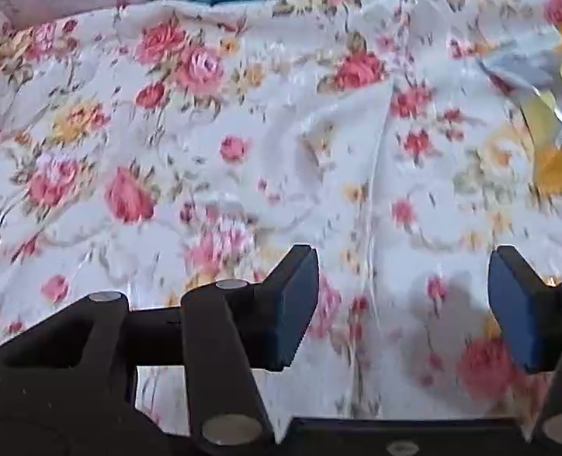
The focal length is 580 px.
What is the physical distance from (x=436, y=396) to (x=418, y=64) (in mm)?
143

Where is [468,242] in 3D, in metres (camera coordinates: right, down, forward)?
(0.073, 0.007, 0.221)

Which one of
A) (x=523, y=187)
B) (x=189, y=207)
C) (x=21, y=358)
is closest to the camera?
(x=21, y=358)

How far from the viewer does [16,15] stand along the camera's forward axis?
298 millimetres

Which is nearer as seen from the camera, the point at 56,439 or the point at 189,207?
the point at 56,439

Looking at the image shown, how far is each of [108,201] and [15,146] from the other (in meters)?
0.072

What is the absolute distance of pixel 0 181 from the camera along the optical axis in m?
0.282

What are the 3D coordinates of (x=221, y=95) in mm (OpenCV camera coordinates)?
(-29, -62, 269)

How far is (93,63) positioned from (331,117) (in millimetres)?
137

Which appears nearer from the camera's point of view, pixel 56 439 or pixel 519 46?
pixel 56 439

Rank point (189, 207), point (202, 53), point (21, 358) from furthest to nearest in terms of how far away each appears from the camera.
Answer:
point (202, 53) → point (189, 207) → point (21, 358)

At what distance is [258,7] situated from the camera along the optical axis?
0.863 feet

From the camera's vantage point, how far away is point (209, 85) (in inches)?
10.73

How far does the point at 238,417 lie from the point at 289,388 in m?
0.157

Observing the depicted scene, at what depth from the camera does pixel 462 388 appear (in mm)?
206

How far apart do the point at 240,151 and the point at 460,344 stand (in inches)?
4.91

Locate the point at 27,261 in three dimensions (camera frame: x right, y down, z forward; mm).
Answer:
(-124, 20, 263)

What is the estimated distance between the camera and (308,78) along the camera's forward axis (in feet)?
0.849

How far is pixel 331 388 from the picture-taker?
217mm

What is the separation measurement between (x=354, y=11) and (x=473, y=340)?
0.510 ft

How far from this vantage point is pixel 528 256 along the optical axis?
0.699 feet

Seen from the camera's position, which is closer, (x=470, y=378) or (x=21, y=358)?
(x=21, y=358)

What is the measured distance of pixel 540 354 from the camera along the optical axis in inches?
3.76
